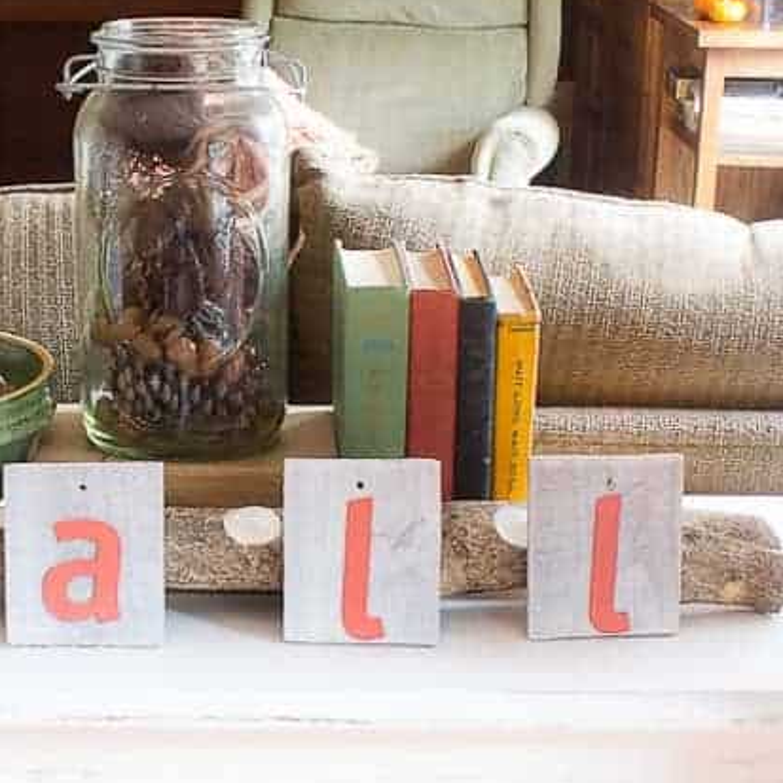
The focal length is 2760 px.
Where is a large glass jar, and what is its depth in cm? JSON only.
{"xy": [181, 237], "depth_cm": 219.4}
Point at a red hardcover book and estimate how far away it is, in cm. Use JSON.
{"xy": [431, 361], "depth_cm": 213.8}
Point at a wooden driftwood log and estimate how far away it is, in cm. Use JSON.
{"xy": [200, 558], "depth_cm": 209.2}
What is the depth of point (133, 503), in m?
2.04
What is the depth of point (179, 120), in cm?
223.8
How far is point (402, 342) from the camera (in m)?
2.14
